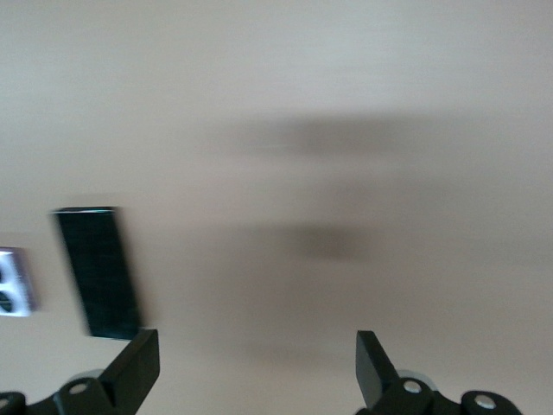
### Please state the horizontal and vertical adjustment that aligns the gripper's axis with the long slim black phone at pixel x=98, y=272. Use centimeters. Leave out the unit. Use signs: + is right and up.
-18.6, -2.1

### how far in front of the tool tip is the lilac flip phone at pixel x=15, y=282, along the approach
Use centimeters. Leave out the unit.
22.0

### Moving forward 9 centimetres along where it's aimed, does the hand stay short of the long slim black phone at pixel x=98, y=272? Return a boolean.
True

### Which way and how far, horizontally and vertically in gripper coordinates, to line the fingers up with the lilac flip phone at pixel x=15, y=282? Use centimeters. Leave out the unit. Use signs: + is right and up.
-29.9, -4.0

